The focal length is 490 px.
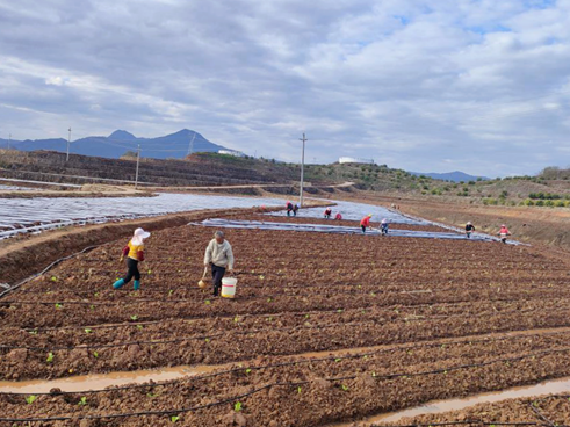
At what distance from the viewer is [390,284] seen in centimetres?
1334

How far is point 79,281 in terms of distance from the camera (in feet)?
34.1

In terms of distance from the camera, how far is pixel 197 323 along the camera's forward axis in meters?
8.56

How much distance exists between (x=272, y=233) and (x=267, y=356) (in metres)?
14.9

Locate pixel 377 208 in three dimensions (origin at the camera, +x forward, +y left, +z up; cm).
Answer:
(5740, -1071, 60)

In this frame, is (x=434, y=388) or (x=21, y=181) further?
(x=21, y=181)

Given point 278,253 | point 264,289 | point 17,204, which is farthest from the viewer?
point 17,204

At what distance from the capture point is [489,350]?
341 inches

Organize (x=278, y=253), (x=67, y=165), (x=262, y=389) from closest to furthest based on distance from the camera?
1. (x=262, y=389)
2. (x=278, y=253)
3. (x=67, y=165)

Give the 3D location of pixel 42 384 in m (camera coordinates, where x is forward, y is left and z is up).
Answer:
(5.99, 3.08, -2.18)

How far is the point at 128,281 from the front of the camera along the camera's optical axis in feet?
33.3

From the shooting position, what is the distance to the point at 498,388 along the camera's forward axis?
24.5 ft

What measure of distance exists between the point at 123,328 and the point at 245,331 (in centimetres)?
204

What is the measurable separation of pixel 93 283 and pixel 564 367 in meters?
9.08

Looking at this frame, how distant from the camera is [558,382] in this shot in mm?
8055

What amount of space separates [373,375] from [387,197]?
75.6m

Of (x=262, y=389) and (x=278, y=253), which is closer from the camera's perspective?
(x=262, y=389)

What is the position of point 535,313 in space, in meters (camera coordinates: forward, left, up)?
(11.59, -5.73, -2.30)

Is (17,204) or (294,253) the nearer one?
(294,253)

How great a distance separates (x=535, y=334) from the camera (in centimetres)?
1004

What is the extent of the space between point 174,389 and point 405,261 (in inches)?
511

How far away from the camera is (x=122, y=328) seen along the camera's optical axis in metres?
7.90

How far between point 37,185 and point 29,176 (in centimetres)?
890
